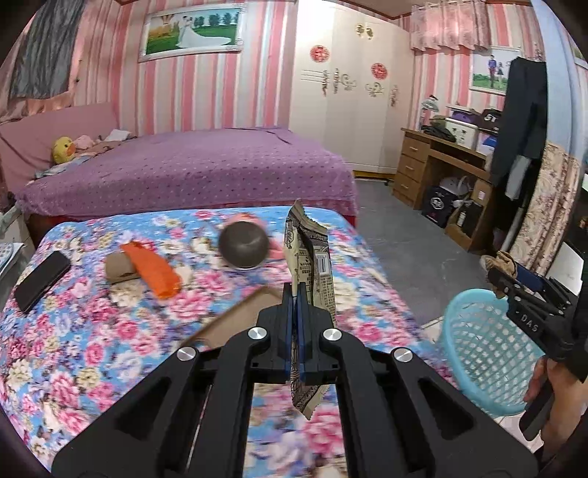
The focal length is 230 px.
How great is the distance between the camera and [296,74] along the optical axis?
1.895 metres

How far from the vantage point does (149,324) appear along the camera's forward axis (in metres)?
0.222

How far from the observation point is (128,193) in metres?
0.825

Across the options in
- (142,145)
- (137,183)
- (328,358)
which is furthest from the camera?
(142,145)

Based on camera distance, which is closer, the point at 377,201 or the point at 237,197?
the point at 237,197

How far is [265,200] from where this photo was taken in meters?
1.026

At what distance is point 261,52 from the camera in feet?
6.999

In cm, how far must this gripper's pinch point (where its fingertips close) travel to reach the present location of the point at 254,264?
21.2

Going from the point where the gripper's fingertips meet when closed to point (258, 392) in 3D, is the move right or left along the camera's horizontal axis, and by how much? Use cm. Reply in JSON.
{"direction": "left", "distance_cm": 3.3}

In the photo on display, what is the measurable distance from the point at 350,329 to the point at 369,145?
2665mm

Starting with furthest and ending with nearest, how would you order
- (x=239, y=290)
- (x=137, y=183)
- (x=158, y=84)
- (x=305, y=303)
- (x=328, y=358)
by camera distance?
(x=158, y=84), (x=137, y=183), (x=239, y=290), (x=305, y=303), (x=328, y=358)

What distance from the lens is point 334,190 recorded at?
1080 mm

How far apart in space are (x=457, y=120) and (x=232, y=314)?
239.0cm

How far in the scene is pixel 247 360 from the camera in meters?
0.064

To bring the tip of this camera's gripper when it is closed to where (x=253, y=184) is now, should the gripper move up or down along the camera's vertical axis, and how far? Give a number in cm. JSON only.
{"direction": "up", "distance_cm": 25.3}

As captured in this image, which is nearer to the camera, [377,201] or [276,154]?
[276,154]

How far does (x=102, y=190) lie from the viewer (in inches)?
30.38

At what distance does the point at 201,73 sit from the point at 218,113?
1.985 ft

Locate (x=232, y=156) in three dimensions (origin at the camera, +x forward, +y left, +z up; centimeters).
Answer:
(100.1, 28.6, 36.5)

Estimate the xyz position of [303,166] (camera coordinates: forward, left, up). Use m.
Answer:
(1.012, -0.046, 0.312)

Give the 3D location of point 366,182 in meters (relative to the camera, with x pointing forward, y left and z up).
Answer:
(2.568, -0.868, 0.619)

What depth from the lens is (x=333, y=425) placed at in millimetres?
150

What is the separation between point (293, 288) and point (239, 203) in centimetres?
93.8

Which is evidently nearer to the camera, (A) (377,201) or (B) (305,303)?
(B) (305,303)

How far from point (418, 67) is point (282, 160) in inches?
104.98

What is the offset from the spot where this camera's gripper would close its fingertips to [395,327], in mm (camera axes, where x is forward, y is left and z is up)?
(120, -130, -83)

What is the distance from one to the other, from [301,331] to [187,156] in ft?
3.774
